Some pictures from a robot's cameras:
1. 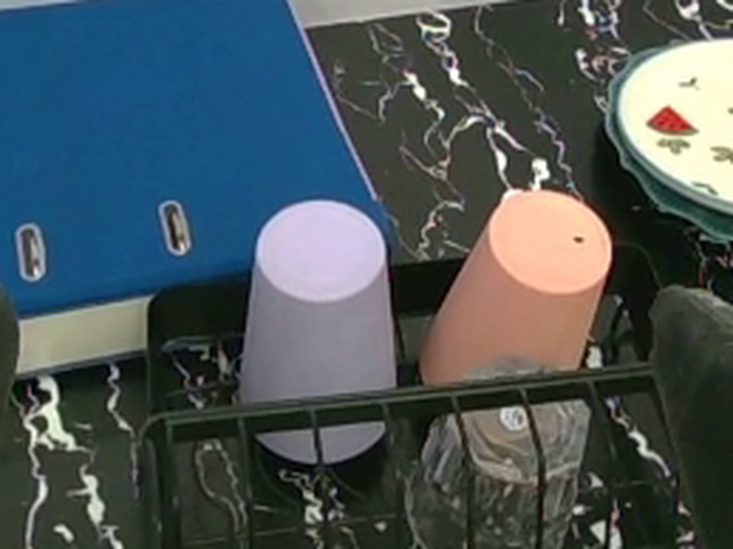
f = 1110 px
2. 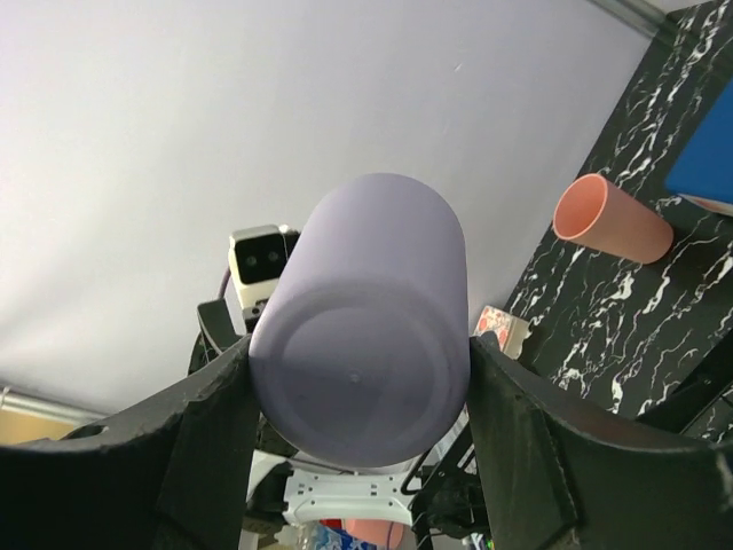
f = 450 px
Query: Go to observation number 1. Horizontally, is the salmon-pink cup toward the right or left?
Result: Right
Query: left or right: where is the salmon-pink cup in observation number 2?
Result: Right
